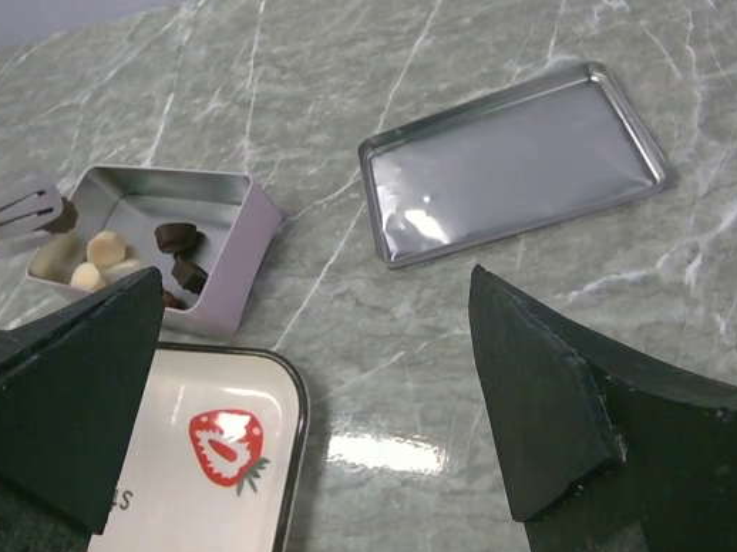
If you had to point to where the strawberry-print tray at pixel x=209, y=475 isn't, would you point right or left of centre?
Right.
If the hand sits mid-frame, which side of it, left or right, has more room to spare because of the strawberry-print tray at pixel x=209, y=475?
Right.
